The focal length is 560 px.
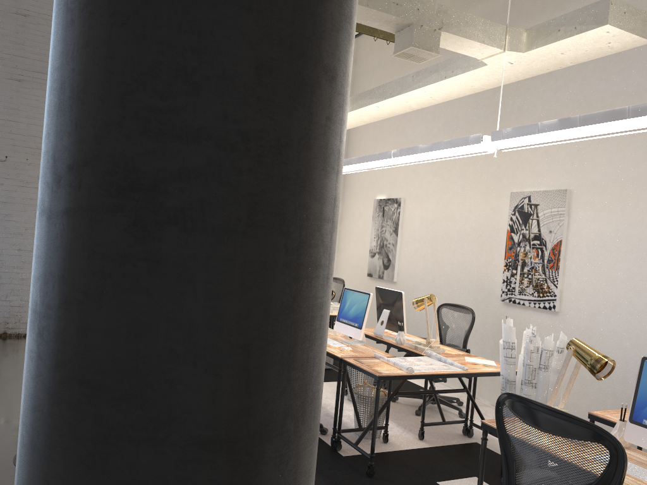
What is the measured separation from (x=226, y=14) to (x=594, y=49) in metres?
3.80

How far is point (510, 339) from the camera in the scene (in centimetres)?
404

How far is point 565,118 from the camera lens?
3.49 metres

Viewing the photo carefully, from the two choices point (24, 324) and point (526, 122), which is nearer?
point (526, 122)

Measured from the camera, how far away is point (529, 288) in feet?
18.8

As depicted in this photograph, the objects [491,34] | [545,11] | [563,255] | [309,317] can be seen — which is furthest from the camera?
[545,11]

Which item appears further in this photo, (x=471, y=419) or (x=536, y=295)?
(x=536, y=295)

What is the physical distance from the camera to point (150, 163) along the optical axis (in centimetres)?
78

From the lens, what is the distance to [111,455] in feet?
2.59

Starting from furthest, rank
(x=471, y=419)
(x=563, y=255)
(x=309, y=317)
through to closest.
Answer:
(x=563, y=255) → (x=471, y=419) → (x=309, y=317)

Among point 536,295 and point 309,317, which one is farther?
point 536,295

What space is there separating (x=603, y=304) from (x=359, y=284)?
14.0 ft

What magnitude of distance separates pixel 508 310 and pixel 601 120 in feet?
10.1

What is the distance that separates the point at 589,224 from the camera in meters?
5.20

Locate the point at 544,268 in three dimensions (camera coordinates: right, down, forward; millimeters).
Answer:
(2192, 168, 5561)

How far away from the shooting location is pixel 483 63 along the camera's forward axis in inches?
174

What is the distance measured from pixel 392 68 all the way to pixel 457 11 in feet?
15.6

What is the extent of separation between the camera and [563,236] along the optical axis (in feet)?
17.7

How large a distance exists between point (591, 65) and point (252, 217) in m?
5.48

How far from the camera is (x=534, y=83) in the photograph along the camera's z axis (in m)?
5.92

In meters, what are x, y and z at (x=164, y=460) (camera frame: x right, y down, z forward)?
(-0.22, 0.30, 0.79)

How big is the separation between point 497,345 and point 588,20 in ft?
11.7

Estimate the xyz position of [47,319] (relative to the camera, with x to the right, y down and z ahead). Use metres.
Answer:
(-0.41, 0.10, 0.84)
